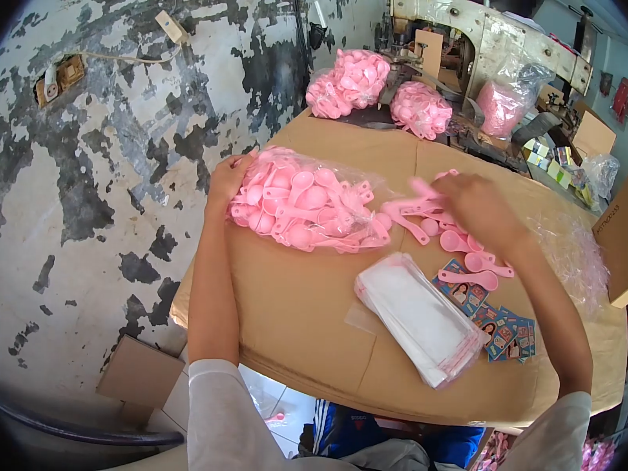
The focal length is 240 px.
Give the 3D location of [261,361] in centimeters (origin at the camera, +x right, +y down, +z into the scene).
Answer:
(-7.5, 18.0, 30.6)

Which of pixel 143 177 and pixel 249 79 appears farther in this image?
pixel 249 79

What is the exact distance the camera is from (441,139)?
55.2cm

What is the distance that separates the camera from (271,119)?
1.200 metres

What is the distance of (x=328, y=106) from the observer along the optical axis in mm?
599

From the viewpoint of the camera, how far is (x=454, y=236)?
36.7 centimetres

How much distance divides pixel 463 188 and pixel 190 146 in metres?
0.914

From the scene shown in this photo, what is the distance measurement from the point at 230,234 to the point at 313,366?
0.903ft

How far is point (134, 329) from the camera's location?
744 mm

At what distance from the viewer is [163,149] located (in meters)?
0.701

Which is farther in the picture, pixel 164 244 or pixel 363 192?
pixel 164 244

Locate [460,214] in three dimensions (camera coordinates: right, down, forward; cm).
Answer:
(17.7, -2.5, 25.2)

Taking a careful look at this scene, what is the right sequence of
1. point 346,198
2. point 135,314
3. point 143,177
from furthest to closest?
point 135,314
point 143,177
point 346,198

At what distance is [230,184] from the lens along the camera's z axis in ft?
1.343

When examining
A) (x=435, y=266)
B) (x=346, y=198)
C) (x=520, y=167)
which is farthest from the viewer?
(x=520, y=167)

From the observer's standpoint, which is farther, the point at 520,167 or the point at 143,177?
the point at 143,177

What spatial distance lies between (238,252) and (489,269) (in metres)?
0.436

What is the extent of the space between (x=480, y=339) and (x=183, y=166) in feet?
3.326

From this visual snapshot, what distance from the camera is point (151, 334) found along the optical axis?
830 millimetres

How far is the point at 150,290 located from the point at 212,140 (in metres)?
0.675

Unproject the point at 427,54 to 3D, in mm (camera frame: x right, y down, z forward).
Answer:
(401, -645, 604)

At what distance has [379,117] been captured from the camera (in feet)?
1.973

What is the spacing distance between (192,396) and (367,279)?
0.278m
